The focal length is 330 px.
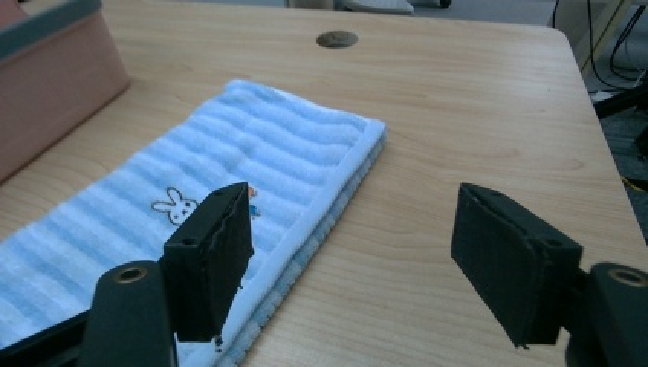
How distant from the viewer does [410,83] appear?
31.5 cm

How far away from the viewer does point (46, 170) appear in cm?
25.8

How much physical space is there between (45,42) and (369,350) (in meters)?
0.312

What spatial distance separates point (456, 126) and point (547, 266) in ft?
0.734

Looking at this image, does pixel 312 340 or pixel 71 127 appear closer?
pixel 312 340

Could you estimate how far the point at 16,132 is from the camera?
0.248 m

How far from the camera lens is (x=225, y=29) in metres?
0.426

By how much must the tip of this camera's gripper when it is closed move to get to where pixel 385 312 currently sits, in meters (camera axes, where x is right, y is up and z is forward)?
(0.023, -0.060, 0.057)

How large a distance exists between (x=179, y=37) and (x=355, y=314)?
0.406 meters

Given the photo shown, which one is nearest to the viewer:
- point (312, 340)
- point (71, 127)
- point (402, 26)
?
point (312, 340)

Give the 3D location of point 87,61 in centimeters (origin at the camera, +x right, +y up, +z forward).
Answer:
(-20.4, 10.5, 28.6)

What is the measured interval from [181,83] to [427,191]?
26.8 cm

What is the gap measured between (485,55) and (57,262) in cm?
39.7

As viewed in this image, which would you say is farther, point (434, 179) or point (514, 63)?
point (514, 63)

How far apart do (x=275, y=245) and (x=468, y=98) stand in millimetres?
219

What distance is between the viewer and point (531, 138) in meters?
0.253

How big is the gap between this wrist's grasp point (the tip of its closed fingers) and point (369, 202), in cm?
10.9

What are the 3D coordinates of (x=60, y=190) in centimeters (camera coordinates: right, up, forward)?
(-19.3, -0.5, 24.2)

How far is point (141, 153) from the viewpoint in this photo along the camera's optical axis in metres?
0.233

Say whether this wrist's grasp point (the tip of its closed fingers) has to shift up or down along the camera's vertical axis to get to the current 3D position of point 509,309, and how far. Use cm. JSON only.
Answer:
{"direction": "down", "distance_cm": 2.1}

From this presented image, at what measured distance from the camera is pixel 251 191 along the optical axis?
215 mm

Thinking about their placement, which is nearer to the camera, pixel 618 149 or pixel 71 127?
pixel 71 127

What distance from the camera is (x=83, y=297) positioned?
0.170 meters

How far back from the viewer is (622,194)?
0.697ft

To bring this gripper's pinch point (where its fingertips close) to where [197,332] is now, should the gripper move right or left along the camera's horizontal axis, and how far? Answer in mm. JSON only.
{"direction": "left", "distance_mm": 36}

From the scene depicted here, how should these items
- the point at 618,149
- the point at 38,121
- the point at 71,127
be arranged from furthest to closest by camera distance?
the point at 618,149, the point at 71,127, the point at 38,121

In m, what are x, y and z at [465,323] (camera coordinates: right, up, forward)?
(0.070, -0.069, 0.163)
